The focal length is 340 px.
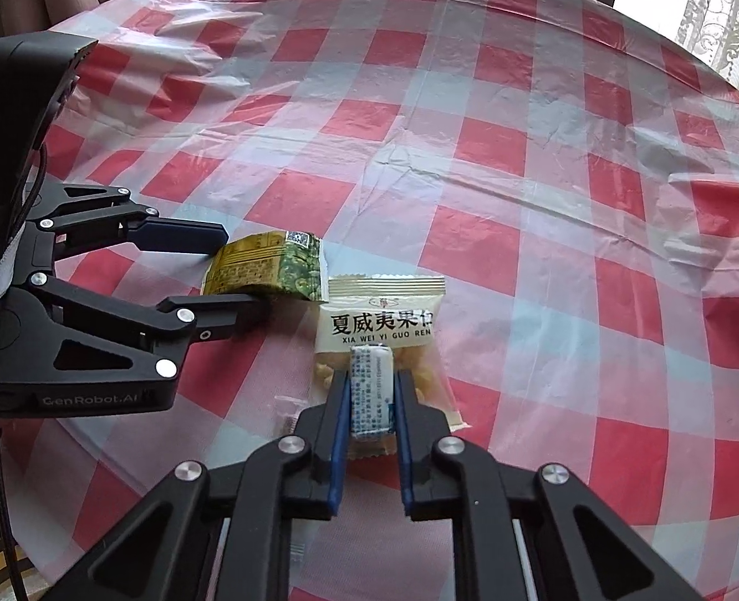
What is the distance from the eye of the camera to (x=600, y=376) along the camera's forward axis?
147mm

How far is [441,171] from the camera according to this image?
228 mm

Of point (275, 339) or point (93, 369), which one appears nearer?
point (93, 369)

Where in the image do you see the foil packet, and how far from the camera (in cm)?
(272, 272), 15.1 cm

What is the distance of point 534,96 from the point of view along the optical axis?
24.8cm

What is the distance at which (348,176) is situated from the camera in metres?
0.224

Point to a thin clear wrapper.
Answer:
[289, 419]

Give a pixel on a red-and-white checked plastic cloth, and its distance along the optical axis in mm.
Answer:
(479, 181), 223 mm

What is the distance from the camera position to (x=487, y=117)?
250 millimetres

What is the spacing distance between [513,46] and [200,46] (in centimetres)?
35.9

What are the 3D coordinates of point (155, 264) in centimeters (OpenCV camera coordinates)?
(-13.3, -2.1, 18.2)

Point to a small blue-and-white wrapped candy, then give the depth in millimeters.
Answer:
(371,394), 111 millimeters

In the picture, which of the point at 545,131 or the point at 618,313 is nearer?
the point at 618,313

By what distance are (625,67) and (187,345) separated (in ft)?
1.471

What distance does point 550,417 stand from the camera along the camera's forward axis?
0.137m

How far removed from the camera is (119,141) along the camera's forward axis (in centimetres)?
27.2

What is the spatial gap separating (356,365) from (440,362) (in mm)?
37

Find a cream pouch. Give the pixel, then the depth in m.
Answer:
(382, 329), 0.137 m

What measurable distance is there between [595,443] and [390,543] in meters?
0.106

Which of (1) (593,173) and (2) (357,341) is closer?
(2) (357,341)

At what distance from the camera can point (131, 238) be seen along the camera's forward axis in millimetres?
141

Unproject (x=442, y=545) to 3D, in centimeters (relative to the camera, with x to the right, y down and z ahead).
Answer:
(2.9, 9.8, 10.8)
